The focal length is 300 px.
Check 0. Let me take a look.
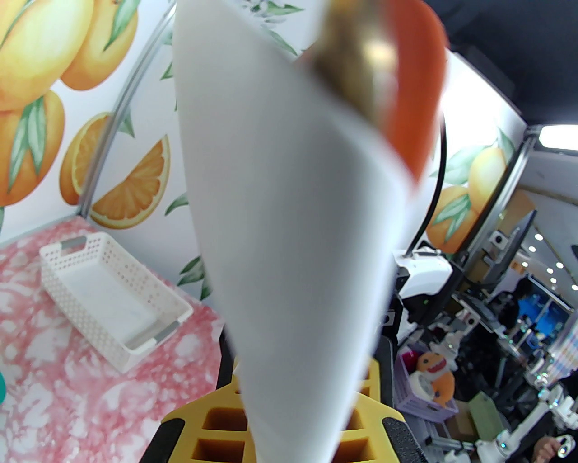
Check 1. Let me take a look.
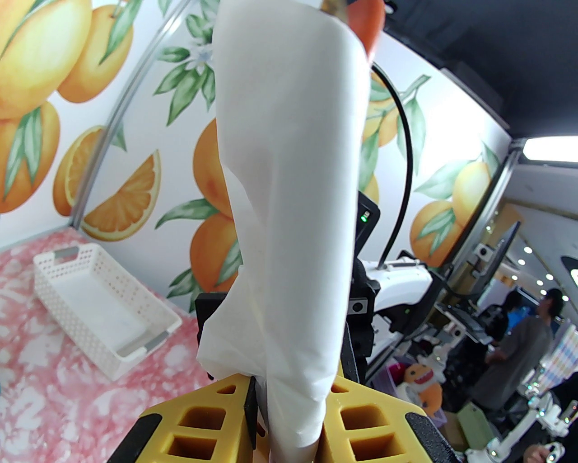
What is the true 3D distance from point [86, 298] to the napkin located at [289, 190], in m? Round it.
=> about 0.69 m
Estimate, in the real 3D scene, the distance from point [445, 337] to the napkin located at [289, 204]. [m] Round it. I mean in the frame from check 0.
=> about 1.53 m
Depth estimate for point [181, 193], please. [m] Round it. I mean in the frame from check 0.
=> about 0.77 m
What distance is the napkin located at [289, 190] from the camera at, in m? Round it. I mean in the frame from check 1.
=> about 0.05 m
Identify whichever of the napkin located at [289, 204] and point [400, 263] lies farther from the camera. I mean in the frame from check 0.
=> point [400, 263]
